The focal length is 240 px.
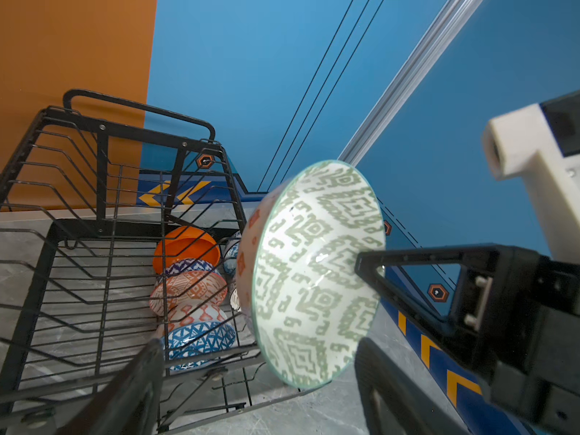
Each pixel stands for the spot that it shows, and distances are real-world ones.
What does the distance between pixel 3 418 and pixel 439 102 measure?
80.3 cm

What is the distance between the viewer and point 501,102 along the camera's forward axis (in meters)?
0.555

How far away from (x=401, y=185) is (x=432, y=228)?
0.130m

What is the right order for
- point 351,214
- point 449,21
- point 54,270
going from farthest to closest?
point 449,21 > point 54,270 > point 351,214

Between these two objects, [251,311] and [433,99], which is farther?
[433,99]

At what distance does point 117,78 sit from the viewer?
13.29 inches

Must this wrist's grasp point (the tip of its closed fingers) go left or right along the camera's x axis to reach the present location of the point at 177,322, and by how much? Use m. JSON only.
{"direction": "left", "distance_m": 0.129}

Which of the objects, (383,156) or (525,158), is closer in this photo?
(525,158)

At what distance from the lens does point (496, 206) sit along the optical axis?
1.877ft

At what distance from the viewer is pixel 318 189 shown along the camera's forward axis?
0.558ft

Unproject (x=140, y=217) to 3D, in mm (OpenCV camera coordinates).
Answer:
(-325, 1, 494)

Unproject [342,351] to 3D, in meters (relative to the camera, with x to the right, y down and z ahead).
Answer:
(0.034, 0.085, 0.174)

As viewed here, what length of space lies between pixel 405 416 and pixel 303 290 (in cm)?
11.5

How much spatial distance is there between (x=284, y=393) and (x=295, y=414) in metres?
0.032

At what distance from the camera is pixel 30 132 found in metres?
0.203

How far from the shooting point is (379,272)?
0.183 m

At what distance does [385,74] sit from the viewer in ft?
2.089

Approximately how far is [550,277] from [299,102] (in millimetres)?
519

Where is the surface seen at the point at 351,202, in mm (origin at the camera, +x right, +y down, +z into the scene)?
(42, -10, 176)

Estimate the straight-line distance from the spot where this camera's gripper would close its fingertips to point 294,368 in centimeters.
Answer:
6.4

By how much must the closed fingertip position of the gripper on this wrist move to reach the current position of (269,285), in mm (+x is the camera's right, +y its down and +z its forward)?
(-3, -6, 73)

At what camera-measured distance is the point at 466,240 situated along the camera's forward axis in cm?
61.4

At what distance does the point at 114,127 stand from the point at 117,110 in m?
0.137

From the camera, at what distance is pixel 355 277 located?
0.191 metres

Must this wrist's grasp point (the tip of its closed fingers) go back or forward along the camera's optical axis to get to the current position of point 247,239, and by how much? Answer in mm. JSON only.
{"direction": "forward", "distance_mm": 39}

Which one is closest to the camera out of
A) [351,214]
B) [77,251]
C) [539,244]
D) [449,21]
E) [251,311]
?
[251,311]
